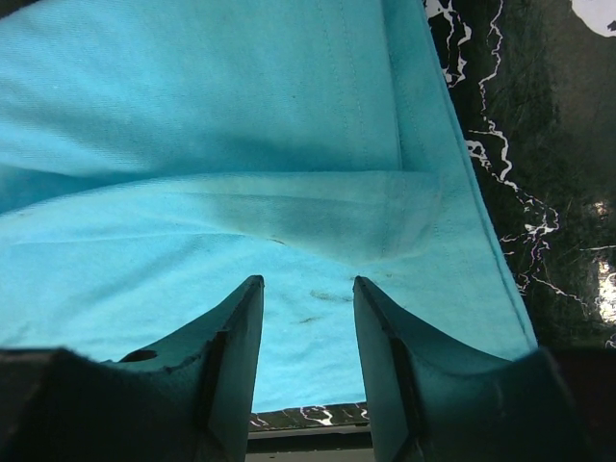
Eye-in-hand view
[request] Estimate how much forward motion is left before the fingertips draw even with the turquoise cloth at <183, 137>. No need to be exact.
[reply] Estimated 5 cm.
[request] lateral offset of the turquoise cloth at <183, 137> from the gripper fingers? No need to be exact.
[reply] Roughly 5 cm to the left for the turquoise cloth at <183, 137>.
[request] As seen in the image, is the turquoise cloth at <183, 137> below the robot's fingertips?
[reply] No.
